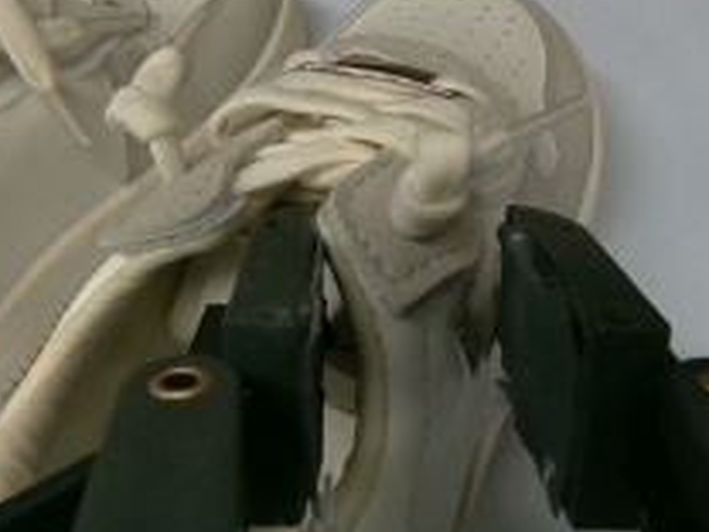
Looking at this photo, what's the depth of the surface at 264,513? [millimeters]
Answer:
Approx. 77 millimeters.
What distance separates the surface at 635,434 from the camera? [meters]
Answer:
Approx. 0.074 meters.
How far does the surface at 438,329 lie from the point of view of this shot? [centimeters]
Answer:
Approx. 8.9 centimeters.
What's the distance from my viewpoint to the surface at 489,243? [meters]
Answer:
Approx. 0.095 meters.
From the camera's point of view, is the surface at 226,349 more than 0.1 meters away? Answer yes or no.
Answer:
No.
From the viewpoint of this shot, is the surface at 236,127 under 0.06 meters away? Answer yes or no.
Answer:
No.
